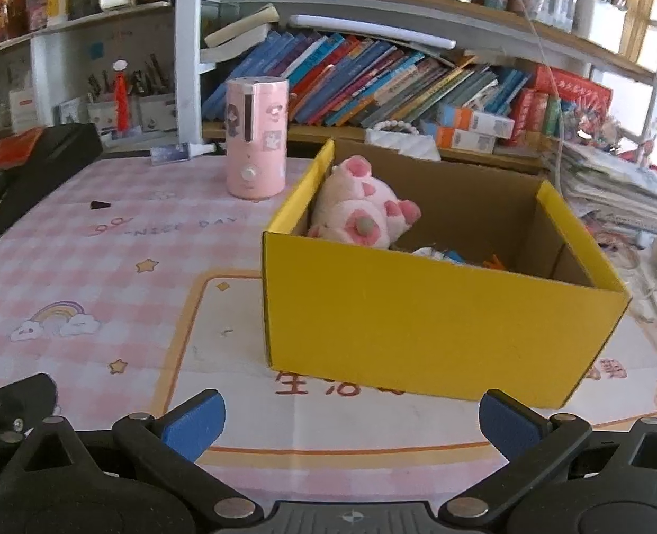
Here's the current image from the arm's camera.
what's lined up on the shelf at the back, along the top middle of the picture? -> it's a row of books with different coloured spines.
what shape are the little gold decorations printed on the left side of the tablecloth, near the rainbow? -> little stars
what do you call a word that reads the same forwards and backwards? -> it's called a palindrome, like 'level'.
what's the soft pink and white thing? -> a plush toy
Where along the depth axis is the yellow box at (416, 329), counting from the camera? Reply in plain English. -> It's 245 millimeters away.
